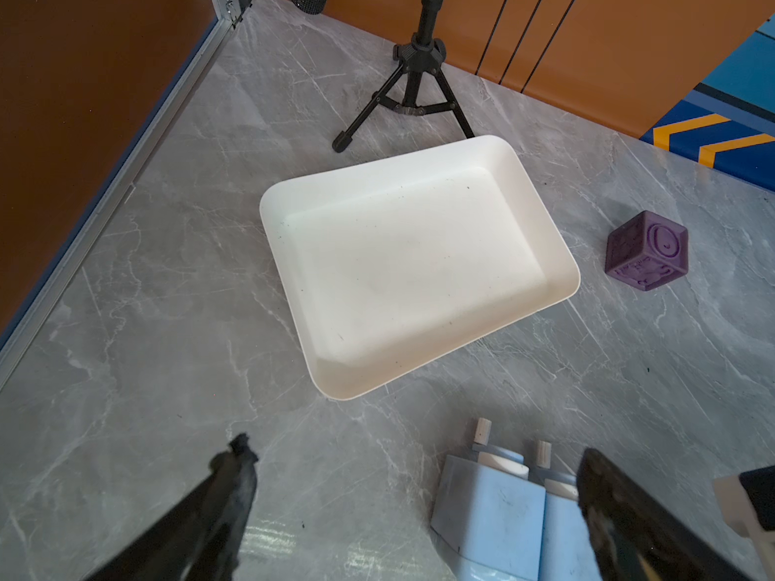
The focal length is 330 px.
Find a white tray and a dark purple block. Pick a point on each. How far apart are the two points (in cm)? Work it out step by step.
White tray: at (421, 252), depth ≈ 34.8 cm
Dark purple block: at (645, 258), depth ≈ 35.3 cm
Offset across the image ≈ 23.8 cm
Depth offset = 35.3 − 34.8 = 0.5 cm
Straight-line distance = √(offset across the image² + depth offset²) = √(23.8² + 0.5²) = 23.8 cm
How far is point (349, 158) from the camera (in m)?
0.371
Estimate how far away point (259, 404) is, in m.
0.271
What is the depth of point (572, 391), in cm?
33.5
